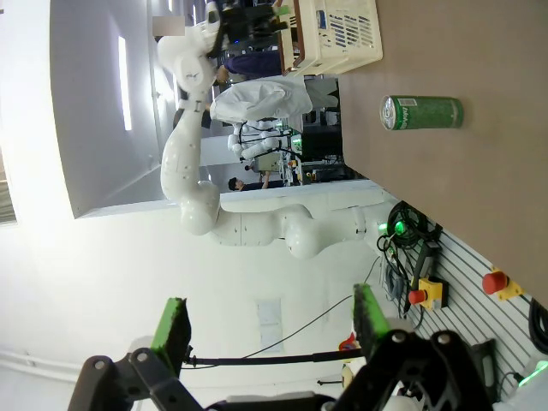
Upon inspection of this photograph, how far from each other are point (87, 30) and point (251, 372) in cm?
338.1

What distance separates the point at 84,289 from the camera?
2075mm

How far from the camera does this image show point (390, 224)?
2.989 feet

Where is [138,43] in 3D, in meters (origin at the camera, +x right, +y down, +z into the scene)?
(-1.716, -2.127, 3.227)

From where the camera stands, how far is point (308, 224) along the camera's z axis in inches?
37.63

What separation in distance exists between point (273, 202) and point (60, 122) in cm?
165.6

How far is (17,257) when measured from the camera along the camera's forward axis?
1.969 meters

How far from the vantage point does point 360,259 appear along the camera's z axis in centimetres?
209.5

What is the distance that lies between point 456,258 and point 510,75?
1.684ft

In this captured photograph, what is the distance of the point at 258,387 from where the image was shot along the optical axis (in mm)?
2517

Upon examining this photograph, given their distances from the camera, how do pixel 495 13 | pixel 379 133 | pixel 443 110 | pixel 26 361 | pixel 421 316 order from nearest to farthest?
pixel 495 13 < pixel 443 110 < pixel 379 133 < pixel 421 316 < pixel 26 361

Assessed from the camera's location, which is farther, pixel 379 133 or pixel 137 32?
pixel 137 32

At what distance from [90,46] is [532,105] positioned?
300.1 cm

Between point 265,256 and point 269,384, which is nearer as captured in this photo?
point 265,256

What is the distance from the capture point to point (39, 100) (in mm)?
1640

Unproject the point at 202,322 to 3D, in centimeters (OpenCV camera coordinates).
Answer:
(-54.3, 84.0, 219.0)

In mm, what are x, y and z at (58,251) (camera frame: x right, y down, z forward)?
(-1674, 308, 1973)

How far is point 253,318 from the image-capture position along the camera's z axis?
219.5cm

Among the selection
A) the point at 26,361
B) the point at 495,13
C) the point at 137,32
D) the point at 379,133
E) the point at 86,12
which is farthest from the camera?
the point at 137,32

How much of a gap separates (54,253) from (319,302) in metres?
2.102

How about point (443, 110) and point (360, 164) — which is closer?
point (443, 110)

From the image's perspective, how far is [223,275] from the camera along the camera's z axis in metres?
2.078

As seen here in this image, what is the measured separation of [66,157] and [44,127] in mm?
288
